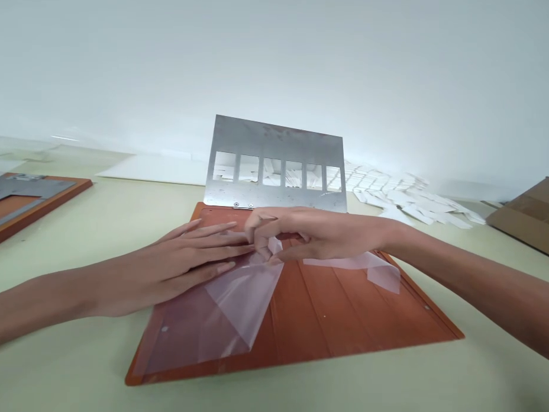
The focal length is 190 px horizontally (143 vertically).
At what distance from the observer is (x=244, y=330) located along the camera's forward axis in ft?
0.52

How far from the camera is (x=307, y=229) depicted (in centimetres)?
17.5

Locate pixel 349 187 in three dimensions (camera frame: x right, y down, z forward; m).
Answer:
(0.226, -0.075, 0.564)

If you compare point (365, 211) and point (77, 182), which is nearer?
point (77, 182)

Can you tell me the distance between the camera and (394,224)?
17.0 cm

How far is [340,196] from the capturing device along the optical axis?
15.60 inches

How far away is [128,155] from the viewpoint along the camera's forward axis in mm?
500

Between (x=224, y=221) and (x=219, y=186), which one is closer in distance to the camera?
(x=224, y=221)

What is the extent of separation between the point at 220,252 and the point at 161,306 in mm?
77

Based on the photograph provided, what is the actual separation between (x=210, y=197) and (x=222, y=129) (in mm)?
182

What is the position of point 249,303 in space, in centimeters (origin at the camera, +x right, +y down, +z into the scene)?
(-2.4, 12.6, 17.8)

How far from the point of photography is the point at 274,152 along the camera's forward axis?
38.1 centimetres

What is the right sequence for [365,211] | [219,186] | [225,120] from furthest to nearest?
[365,211]
[225,120]
[219,186]

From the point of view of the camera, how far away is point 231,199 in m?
0.33

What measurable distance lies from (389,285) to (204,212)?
0.980 ft

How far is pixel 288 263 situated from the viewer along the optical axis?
0.24 meters

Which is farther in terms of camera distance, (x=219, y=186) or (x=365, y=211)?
(x=365, y=211)

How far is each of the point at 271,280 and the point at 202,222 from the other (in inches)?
6.00

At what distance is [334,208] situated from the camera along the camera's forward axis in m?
0.38

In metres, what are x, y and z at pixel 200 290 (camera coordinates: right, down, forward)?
(-0.072, 0.110, 0.181)

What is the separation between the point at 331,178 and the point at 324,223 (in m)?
0.41

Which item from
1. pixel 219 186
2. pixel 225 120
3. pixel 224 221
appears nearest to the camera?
pixel 224 221

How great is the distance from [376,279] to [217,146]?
382 millimetres
